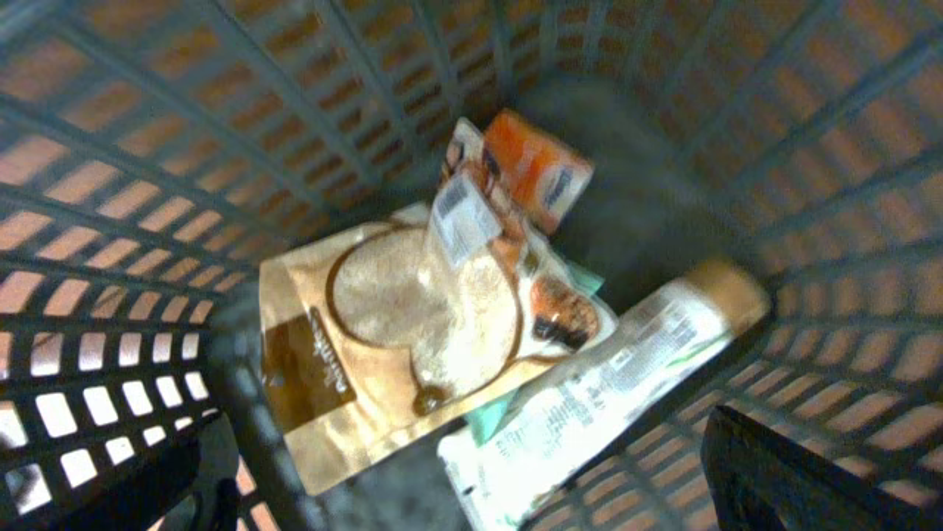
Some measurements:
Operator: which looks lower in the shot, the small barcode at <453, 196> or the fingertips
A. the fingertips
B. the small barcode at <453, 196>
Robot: A
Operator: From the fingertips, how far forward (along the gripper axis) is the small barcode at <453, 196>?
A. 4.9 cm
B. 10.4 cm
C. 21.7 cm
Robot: C
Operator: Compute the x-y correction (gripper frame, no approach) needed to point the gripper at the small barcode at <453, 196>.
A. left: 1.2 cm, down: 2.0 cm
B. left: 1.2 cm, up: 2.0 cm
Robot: A
